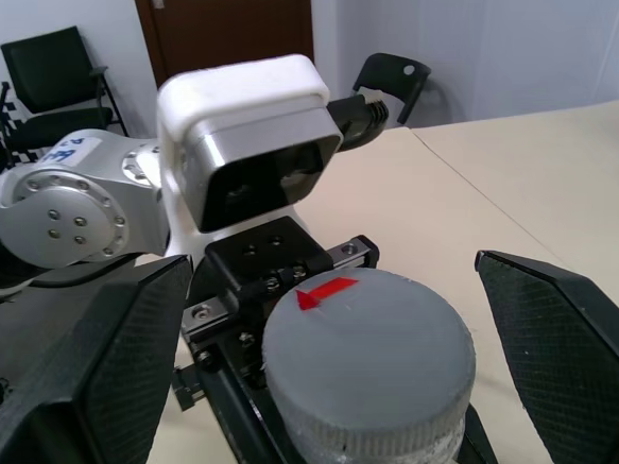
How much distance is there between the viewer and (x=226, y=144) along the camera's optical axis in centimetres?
10.3

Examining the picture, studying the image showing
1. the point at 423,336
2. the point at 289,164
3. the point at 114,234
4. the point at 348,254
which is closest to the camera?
the point at 423,336

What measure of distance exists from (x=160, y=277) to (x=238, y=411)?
5.9cm

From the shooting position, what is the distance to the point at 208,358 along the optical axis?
134 mm

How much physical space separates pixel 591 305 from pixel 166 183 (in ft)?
0.409

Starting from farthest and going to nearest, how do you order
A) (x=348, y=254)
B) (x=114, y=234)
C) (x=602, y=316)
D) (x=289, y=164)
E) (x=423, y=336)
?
(x=114, y=234), (x=348, y=254), (x=289, y=164), (x=423, y=336), (x=602, y=316)

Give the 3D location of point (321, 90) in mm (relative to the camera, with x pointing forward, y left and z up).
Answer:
(115, -3, 39)

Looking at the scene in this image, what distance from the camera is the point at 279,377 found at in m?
0.083

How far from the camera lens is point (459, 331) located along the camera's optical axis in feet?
0.292

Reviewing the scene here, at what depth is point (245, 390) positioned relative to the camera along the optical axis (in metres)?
0.123

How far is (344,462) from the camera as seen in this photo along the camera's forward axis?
7.9cm

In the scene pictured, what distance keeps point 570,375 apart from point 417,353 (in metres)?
0.027

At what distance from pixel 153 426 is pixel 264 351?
0.026 m

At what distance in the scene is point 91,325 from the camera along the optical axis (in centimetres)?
6.4

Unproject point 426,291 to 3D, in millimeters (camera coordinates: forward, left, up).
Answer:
(98, -27, -14)

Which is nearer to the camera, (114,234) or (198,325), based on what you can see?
(198,325)

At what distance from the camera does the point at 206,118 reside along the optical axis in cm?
10.5

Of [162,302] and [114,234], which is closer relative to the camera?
[162,302]

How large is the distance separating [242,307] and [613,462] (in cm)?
9.5

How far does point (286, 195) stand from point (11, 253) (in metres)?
0.168

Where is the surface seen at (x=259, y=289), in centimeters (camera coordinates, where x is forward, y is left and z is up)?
(12.9, 1.5, -1.8)

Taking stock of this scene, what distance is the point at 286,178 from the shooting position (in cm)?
12.8
